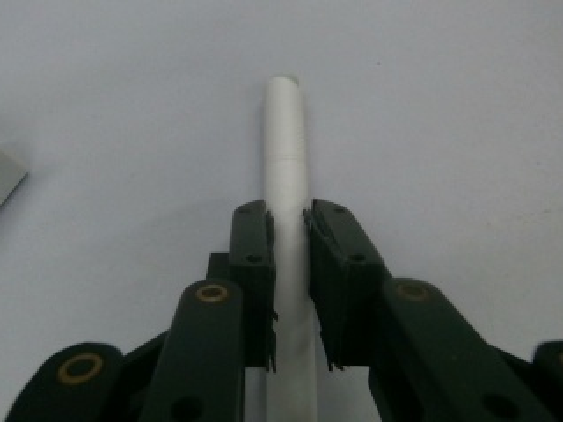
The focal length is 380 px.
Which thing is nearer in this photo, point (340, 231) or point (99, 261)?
point (340, 231)

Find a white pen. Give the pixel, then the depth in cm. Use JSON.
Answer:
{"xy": [285, 132], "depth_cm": 10.0}

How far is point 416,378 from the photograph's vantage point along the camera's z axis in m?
0.058

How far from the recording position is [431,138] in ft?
0.421

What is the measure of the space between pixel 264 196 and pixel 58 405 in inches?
2.42

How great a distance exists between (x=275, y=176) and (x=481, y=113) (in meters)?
0.081

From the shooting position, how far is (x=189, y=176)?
0.389ft

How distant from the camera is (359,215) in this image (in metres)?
0.119

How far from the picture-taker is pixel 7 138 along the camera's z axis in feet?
0.387

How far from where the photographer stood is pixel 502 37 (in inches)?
5.58

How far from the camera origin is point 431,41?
0.140 metres

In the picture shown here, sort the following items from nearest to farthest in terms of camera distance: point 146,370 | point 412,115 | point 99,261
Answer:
point 146,370
point 99,261
point 412,115

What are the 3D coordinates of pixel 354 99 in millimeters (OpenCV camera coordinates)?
(24, -37, 130)

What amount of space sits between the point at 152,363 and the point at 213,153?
0.073 meters

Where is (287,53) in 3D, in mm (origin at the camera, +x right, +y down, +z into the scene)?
(2, -55, 134)

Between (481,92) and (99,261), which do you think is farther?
(481,92)

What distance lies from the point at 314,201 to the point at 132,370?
5.5cm

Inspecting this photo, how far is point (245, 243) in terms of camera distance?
7.8 cm
